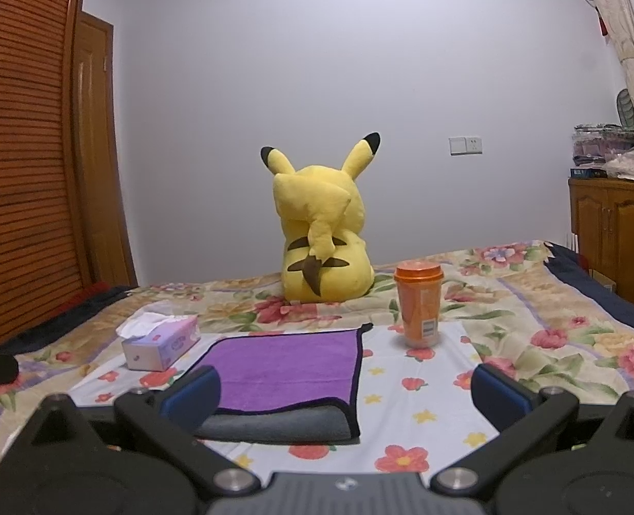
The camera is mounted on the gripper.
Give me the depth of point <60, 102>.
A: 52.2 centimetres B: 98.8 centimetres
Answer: B: 98.8 centimetres
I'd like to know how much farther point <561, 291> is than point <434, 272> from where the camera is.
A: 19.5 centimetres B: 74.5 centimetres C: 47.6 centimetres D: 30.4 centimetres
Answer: A: 19.5 centimetres
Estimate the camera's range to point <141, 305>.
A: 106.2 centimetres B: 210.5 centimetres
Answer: A: 106.2 centimetres
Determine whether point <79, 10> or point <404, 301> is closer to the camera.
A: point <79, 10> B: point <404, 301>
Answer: B: point <404, 301>
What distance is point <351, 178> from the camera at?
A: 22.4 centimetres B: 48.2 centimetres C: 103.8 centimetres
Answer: C: 103.8 centimetres
